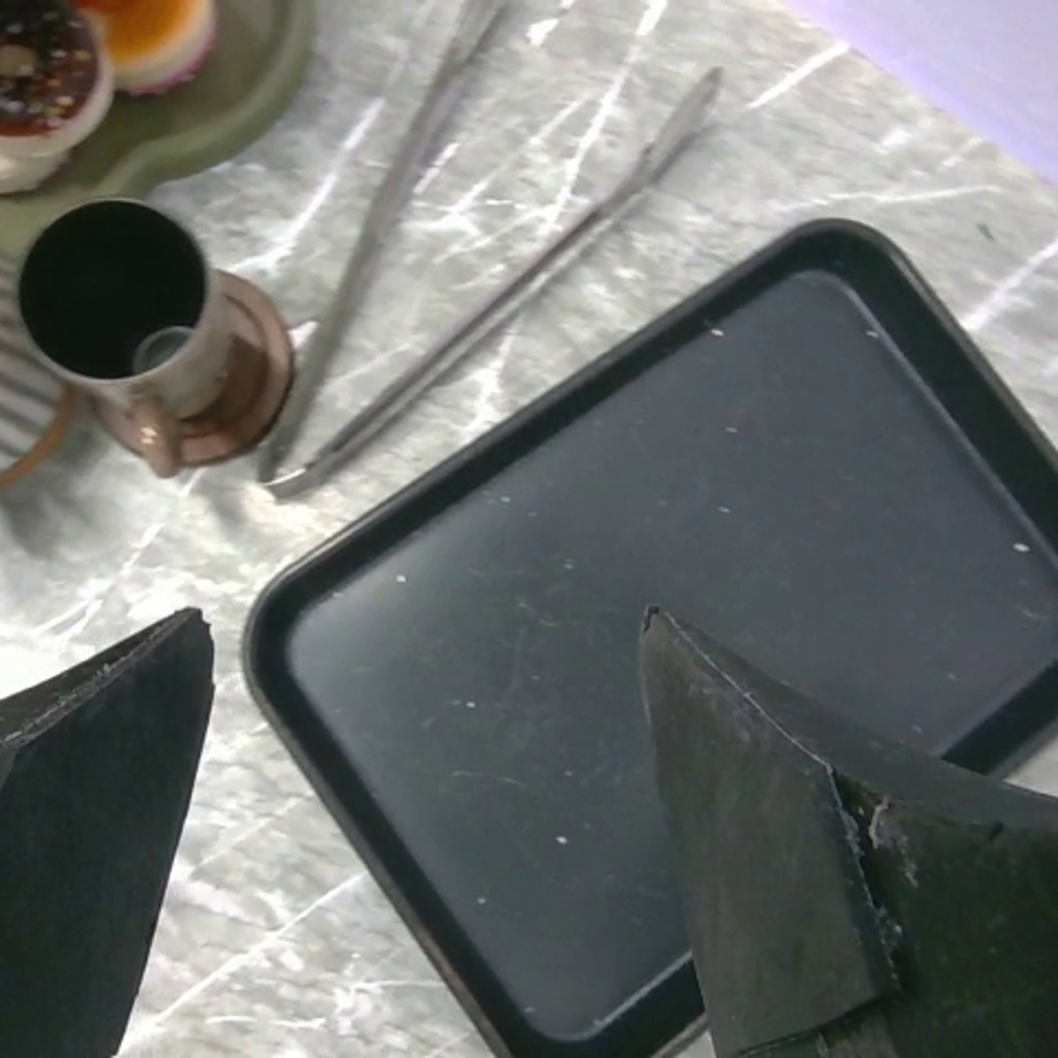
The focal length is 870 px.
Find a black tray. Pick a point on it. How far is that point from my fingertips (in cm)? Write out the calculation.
Where the fingertips would meet: at (424, 632), depth ≈ 14.9 cm
Black tray: at (818, 479), depth ≈ 39.3 cm
Ahead = object depth − fingertip depth = 39.3 − 14.9 = 24.4 cm
Right of the fingertips ≈ 17.0 cm
Down from the fingertips ≈ -3.9 cm
Distance = √(ahead² + right² + down²) = √(24.4² + 17.0² + (-3.9)²) = 30.0 cm
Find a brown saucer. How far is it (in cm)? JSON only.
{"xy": [225, 430], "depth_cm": 37.2}
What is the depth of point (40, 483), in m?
0.370
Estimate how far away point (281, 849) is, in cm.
35.4
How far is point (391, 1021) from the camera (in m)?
0.347
